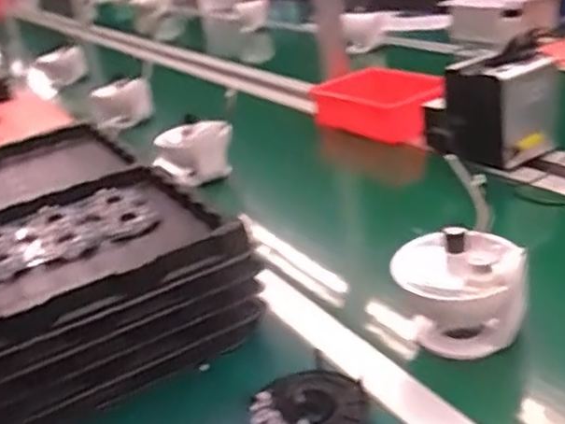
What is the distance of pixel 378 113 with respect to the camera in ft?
4.610

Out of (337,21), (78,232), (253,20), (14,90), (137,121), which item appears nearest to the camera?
(78,232)

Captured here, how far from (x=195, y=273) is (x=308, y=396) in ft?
0.542

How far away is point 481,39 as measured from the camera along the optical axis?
81.13 inches

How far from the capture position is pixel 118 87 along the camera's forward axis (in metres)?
1.619

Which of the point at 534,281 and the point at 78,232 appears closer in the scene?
the point at 78,232

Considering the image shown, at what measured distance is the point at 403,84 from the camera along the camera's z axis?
1.485 meters

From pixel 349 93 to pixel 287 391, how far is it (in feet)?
2.978

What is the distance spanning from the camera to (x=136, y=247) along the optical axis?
75.8cm

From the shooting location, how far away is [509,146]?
3.275 feet

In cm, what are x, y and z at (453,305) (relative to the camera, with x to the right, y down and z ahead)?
(15.0, 8.3, 60.0)

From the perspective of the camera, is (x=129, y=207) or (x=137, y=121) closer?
(x=129, y=207)

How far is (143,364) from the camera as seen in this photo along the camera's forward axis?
26.19 inches

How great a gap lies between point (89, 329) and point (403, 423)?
29.1cm

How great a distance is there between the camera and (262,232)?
1294mm

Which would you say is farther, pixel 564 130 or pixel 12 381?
pixel 564 130

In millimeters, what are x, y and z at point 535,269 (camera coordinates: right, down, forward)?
(418, 95, 1122)

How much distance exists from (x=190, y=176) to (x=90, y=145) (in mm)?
175

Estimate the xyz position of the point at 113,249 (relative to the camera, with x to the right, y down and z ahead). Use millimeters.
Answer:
(-185, 41, 762)

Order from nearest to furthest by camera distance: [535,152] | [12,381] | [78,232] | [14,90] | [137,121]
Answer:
1. [12,381]
2. [78,232]
3. [535,152]
4. [137,121]
5. [14,90]

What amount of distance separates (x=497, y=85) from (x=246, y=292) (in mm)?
517

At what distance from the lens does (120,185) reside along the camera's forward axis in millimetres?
893

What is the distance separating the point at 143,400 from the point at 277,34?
7.490ft
